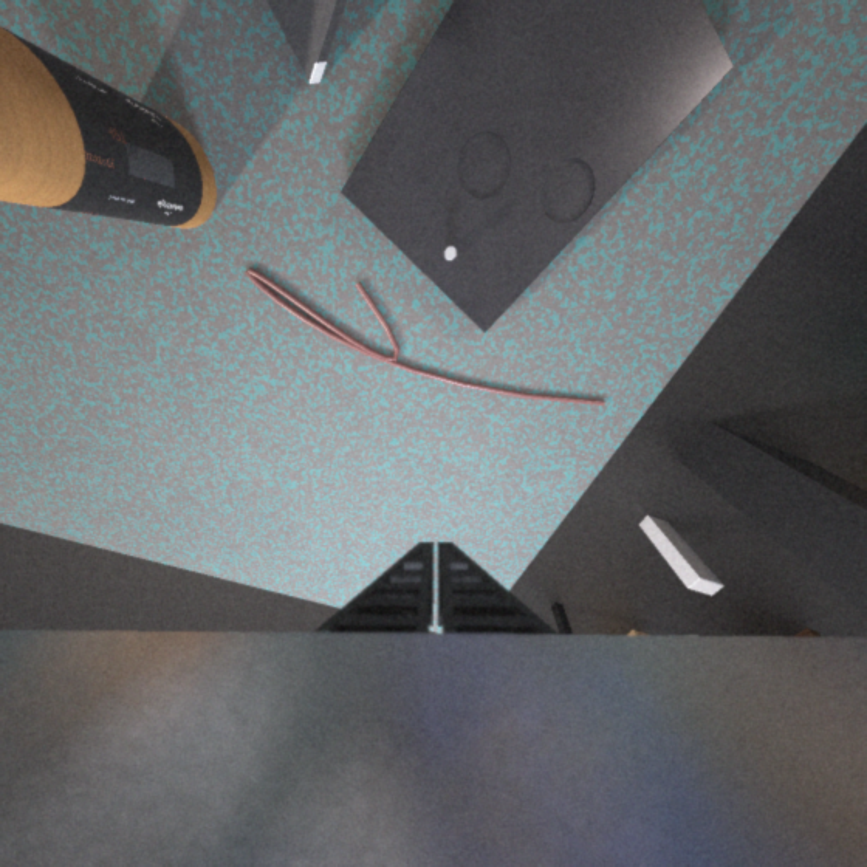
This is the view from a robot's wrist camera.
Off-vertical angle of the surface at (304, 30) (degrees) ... 44
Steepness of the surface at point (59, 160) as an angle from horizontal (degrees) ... 90
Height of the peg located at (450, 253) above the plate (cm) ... 2.5
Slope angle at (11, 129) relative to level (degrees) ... 60
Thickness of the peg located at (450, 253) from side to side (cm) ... 0.7
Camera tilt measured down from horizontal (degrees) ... 62
